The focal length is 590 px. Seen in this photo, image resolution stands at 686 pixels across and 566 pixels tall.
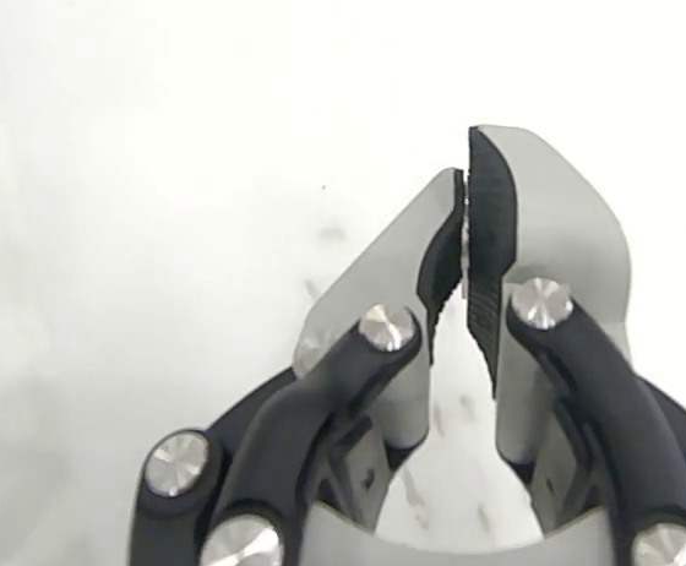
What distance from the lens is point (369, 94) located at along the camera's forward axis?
18.5 centimetres

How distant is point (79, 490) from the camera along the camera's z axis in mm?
159

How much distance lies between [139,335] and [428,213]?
90mm

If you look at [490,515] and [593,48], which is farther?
[593,48]

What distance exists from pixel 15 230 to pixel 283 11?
10.2 centimetres

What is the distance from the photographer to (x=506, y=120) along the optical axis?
19.1 centimetres

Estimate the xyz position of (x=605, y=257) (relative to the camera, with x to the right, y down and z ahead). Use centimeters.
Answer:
(4.5, -0.4, 9.6)

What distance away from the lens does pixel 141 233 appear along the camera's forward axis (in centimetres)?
16.9

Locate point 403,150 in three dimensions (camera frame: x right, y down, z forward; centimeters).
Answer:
(2.0, -4.2, 18.4)

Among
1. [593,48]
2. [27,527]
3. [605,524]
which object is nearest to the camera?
[605,524]

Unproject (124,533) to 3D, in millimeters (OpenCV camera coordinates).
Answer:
(-51, 59, 159)

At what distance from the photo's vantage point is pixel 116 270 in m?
0.167

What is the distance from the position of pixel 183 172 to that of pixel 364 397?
0.112 metres

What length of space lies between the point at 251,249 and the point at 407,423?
9.1cm

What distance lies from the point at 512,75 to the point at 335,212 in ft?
0.272

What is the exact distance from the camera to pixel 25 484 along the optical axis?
0.519 feet

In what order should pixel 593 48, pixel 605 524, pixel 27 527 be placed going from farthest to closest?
pixel 593 48, pixel 27 527, pixel 605 524

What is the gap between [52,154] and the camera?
170mm

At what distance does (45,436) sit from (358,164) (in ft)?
0.353

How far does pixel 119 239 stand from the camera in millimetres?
168

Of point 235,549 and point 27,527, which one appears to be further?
point 27,527

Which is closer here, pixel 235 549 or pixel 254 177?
pixel 235 549

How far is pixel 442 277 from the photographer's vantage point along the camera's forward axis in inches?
4.33
